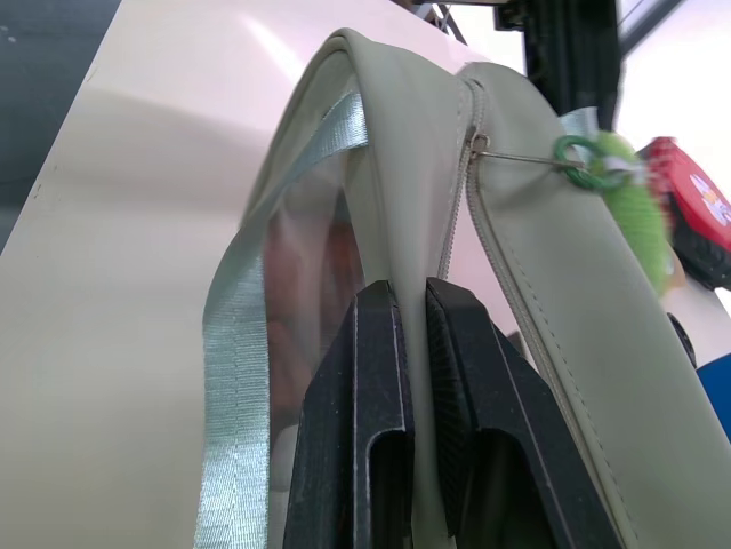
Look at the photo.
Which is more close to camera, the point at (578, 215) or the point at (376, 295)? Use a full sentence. Between the point at (376, 295) and the point at (578, 215), the nearer to the camera turns out to be the point at (376, 295).
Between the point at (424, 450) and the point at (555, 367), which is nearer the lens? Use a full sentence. From the camera's viewpoint, the closer of the point at (555, 367) and the point at (424, 450) is the point at (424, 450).
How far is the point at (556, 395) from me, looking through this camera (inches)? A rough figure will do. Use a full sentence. The point at (556, 395) appears at a camera distance of 4 inches.
